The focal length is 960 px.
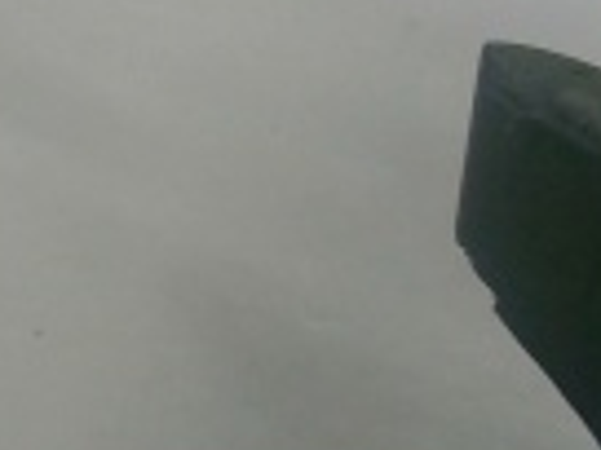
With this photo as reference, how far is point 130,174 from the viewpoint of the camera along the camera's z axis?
15.3 cm

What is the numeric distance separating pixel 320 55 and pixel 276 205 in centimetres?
3.0

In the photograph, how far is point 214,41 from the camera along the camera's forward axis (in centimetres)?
16.6

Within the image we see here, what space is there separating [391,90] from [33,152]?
61 mm

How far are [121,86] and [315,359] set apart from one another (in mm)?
56

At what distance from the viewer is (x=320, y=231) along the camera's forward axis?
0.152 metres

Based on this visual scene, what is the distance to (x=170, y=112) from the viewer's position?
15.9cm

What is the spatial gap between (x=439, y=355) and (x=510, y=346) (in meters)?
0.010

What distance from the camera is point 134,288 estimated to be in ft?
0.476

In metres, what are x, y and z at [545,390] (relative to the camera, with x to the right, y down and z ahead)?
(0.033, 0.022, 0.145)

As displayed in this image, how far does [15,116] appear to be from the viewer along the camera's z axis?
15.6 cm

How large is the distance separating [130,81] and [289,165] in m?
0.031

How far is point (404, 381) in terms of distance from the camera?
14.4 centimetres

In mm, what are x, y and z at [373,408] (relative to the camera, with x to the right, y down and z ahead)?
(9, 25, 141)

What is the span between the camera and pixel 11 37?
16.3 cm

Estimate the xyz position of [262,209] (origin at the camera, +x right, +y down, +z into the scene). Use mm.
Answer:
(-6, -3, 153)

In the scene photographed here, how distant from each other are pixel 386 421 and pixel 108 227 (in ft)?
0.162

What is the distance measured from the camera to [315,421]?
14.0cm
